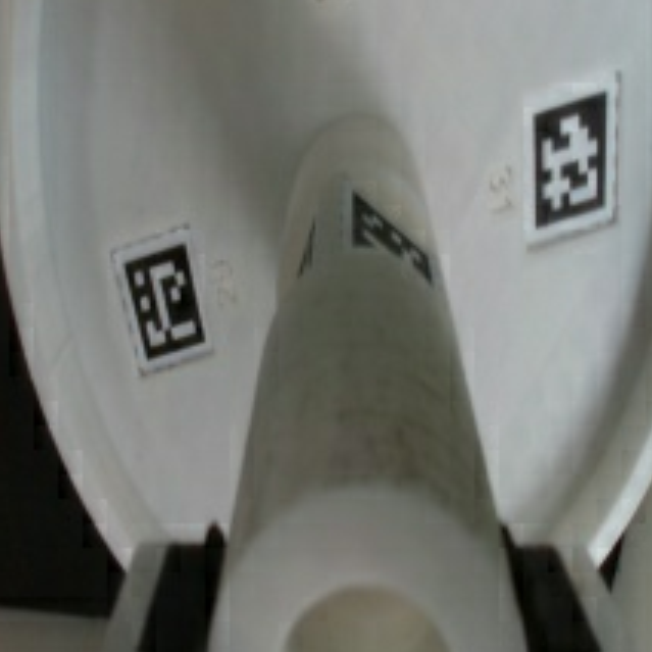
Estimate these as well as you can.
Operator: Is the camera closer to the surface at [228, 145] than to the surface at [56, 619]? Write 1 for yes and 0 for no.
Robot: 1
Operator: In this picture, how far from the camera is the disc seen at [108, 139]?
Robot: 0.143 m
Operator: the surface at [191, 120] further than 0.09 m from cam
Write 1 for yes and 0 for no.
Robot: 1
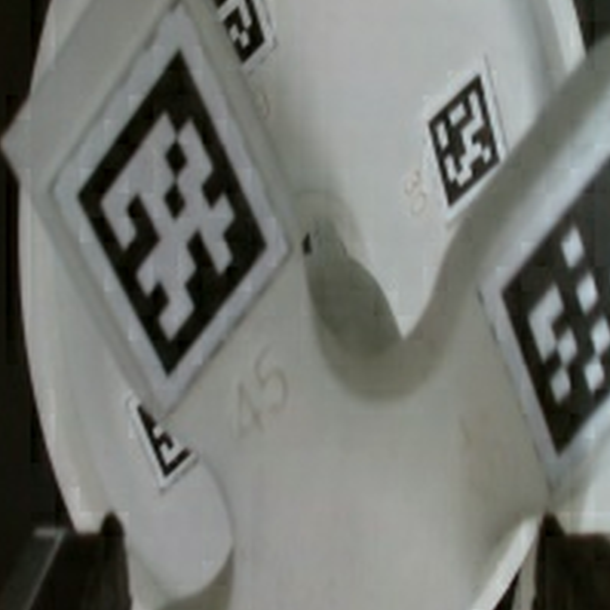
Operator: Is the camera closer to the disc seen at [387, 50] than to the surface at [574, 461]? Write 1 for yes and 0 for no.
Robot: 0
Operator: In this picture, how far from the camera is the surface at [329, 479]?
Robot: 0.079 m
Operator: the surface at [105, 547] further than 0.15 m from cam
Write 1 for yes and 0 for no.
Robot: 0
